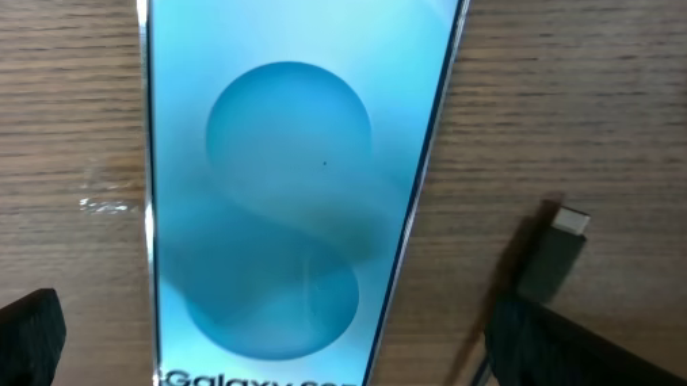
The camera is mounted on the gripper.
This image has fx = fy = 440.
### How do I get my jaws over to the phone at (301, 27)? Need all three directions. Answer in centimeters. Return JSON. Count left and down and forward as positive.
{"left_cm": -0.6, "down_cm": -5.5, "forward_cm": 3.1}

